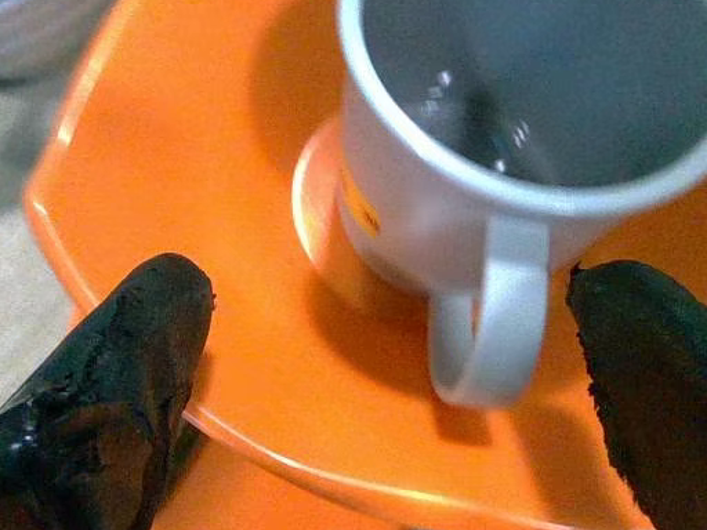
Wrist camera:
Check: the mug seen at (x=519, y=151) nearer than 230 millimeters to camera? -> Yes
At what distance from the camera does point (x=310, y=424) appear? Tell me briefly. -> 116 millimeters or so.
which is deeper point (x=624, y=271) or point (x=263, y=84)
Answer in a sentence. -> I'd go with point (x=263, y=84).
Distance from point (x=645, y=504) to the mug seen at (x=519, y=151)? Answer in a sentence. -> It comes to 114 millimeters.
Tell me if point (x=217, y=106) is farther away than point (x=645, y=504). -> Yes
